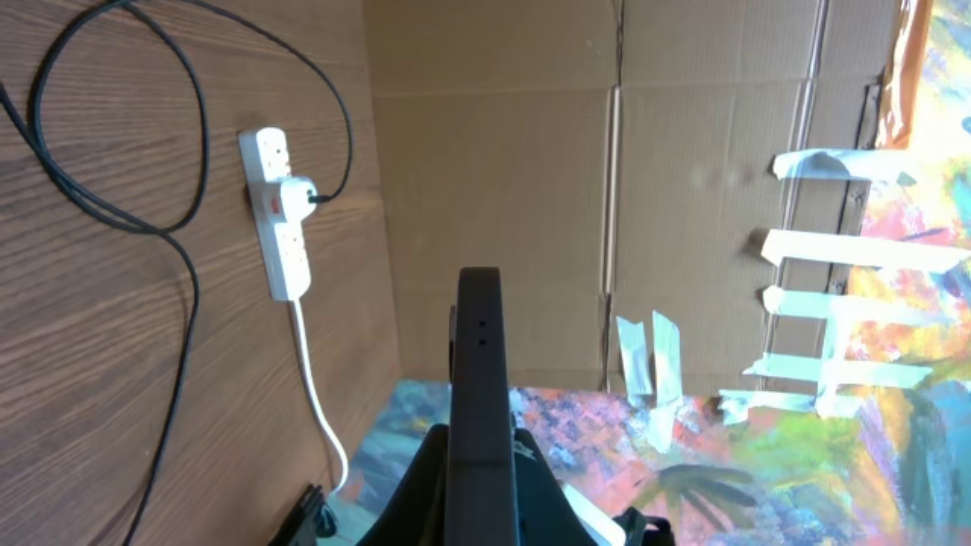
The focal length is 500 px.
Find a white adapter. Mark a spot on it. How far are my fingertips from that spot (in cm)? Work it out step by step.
Where the fingertips would meet: at (481, 448), depth ≈ 9.5 cm
White adapter: at (281, 191), depth ≈ 54.7 cm
Forward = object depth - fingertip depth = 54.7 - 9.5 = 45.2 cm
Right of the fingertips ≈ -22.8 cm
Down from the fingertips ≈ -12.5 cm
Straight-line distance = √(forward² + right² + down²) = √(45.2² + (-22.8)² + (-12.5)²) = 52.1 cm
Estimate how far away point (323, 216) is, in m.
0.741
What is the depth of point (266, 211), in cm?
55.6
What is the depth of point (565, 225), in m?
0.940
